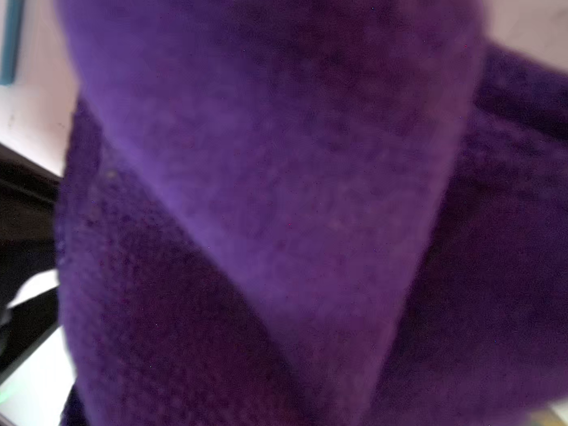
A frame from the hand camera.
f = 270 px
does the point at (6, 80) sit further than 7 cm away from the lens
Yep.

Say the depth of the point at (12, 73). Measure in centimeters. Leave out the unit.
12

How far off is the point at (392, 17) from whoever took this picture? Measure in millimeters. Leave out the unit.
71

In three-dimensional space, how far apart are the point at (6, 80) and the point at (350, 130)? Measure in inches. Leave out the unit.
7

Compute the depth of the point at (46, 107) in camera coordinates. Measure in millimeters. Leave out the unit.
121

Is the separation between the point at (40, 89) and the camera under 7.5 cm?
Nope.

